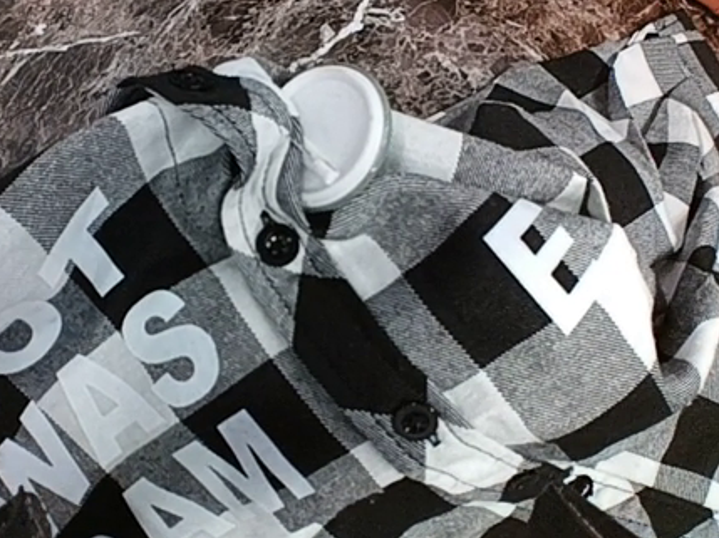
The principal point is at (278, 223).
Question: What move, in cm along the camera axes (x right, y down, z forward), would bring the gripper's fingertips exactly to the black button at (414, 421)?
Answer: [3.5, 0.0, 5.7]

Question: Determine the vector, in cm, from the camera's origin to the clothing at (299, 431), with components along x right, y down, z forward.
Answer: [0.6, 6.1, 16.2]

